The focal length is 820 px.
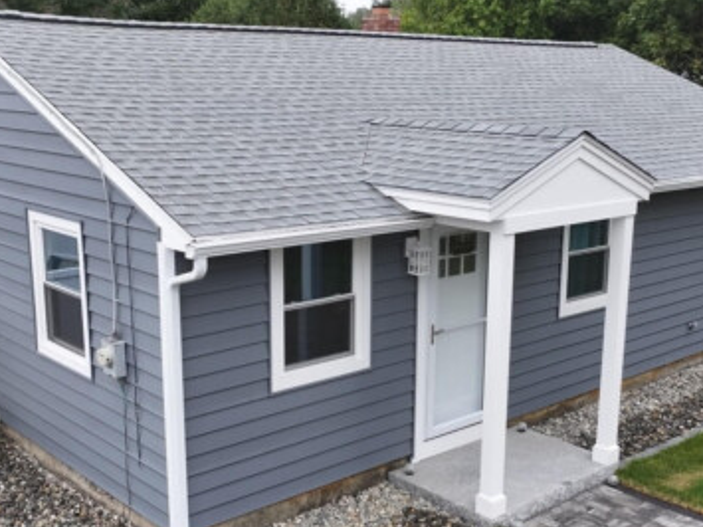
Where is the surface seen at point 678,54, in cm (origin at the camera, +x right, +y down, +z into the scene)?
(949, -607, 2399)

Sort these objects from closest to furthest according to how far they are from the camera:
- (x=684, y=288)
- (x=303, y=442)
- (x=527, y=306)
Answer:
(x=303, y=442)
(x=527, y=306)
(x=684, y=288)

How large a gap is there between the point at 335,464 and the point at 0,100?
14.3 feet

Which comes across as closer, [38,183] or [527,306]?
[38,183]

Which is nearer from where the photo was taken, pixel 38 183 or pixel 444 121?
pixel 38 183

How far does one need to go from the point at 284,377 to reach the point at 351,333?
2.44 feet

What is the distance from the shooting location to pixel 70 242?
683 cm

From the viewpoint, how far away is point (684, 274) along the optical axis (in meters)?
10.2

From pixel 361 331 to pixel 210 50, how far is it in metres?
3.95

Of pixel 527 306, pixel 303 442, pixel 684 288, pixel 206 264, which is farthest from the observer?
pixel 684 288

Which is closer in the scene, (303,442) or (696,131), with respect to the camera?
(303,442)

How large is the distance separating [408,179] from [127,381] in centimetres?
278

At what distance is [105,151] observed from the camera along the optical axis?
595cm

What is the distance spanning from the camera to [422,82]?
10044 mm

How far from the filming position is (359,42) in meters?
11.0

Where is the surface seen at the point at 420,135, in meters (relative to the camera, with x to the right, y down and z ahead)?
(0.64, -1.18, 7.55)

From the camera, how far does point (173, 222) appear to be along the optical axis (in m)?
5.40

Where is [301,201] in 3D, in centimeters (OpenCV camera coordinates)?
(-38, -48, 630)

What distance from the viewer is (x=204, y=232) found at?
540cm

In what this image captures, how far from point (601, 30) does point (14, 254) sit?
76.4ft

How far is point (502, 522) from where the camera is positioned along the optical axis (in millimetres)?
6560

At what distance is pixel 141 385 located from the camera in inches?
238

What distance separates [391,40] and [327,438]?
21.9 ft
